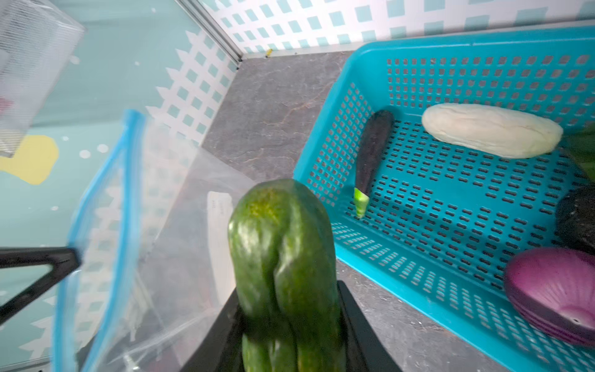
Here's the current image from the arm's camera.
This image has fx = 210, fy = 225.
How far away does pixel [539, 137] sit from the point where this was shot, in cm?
21.6 cm
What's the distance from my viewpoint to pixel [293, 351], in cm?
6.5 cm
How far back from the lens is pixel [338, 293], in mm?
79 mm
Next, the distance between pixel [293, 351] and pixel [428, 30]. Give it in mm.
500 mm
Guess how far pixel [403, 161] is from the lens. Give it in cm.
31.7 cm
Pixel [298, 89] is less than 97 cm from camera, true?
yes
